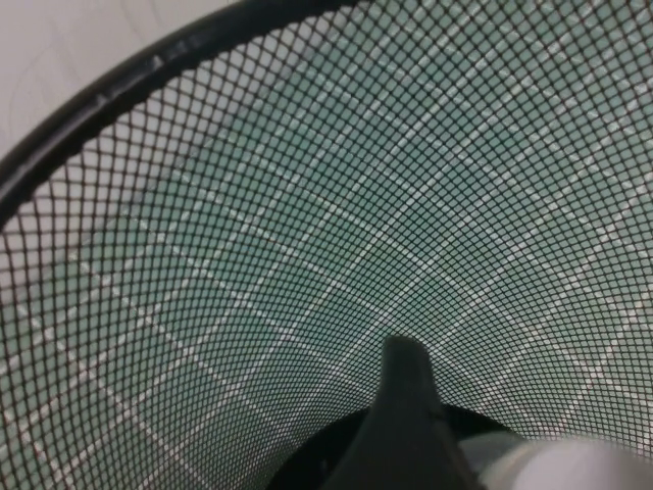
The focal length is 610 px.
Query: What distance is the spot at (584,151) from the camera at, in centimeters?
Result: 45.6 centimeters
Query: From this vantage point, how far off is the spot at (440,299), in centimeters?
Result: 39.5 centimeters
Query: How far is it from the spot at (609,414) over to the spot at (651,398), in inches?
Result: 1.0 inches
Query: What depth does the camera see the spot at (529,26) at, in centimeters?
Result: 51.2 centimeters
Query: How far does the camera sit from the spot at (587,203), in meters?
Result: 0.432 meters
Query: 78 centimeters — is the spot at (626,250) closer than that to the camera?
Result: yes
